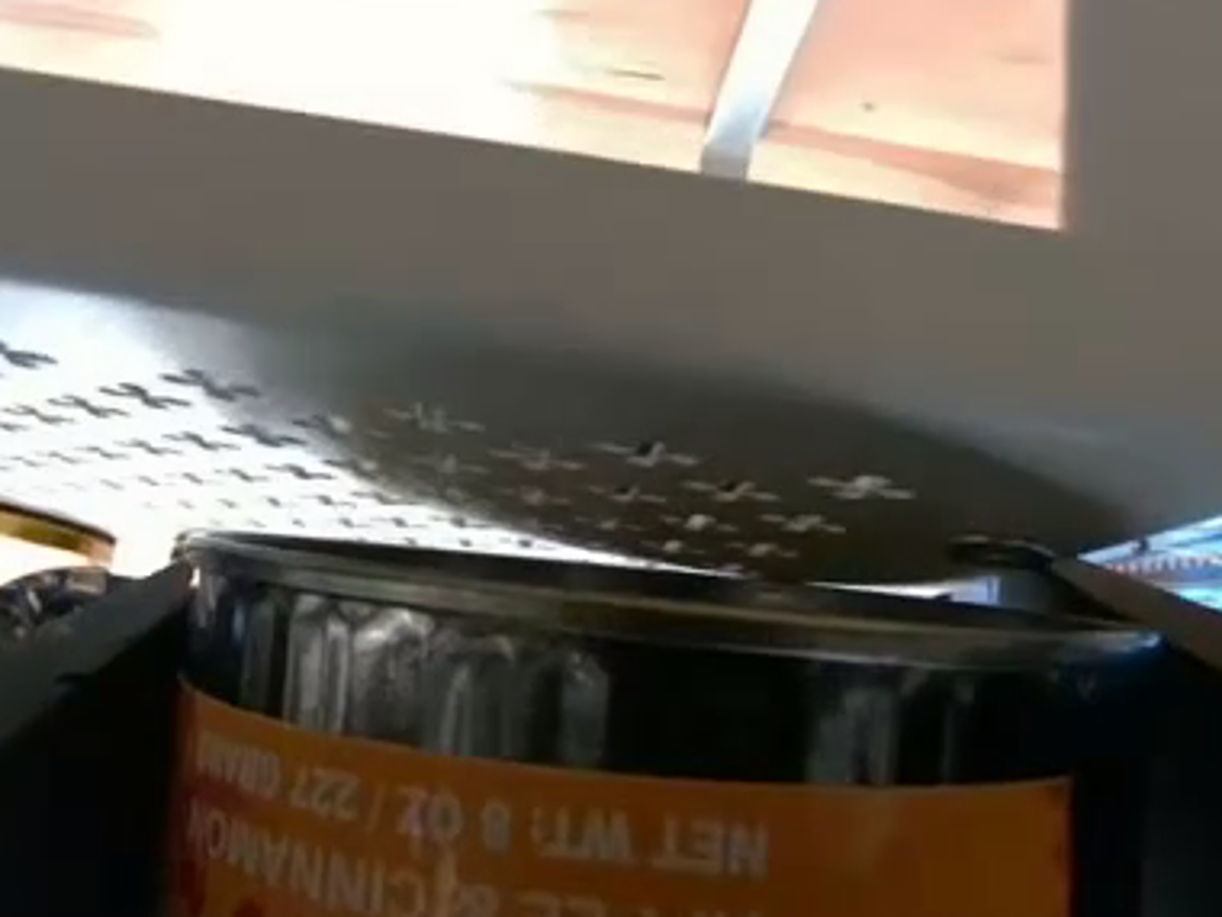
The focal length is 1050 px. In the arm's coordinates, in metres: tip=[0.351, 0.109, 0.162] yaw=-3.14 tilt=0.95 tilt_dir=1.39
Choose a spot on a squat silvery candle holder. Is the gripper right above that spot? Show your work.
Squat silvery candle holder: pixel (628, 764)
Spot straight below the gripper: above the image
Error right in the image ≈ -0.002 m
Error up in the image ≈ 0.048 m (as if seen from straight overhead; perspective puts the point's pixel below the landing spot)
Image right, in the arm's axes = (cos(yaw), sin(yaw)) = (cos(-3.14), sin(-3.14)) = (-1.000, -0.002)
Image up, in the arm's axes = (-sin(yaw), cos(yaw)) = (0.002, -1.000)
Move = error right * image right + error up * image up = -0.002 * (-1.000, -0.002) + 0.048 * (0.002, -1.000) = (0.002, -0.048) m
Target = tip + move = (0.351, 0.109) + (0.002, -0.048) = (0.353, 0.061) m
Distance to move = sqrt(0.002^2 + (-0.048)^2) = 0.048 m
Lined up (within 0.02 m)? 0.048 >= 0.02, so no
